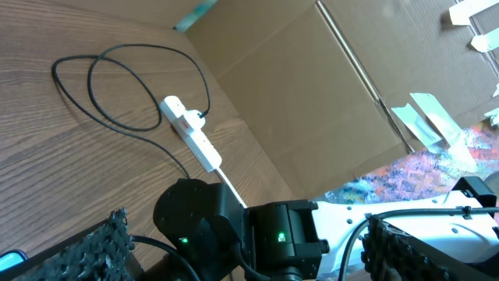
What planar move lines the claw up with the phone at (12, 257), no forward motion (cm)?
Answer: I'd say 24.8 cm to the left and 15.3 cm down.
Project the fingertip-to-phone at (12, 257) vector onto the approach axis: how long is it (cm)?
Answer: I'd say 11.1 cm.
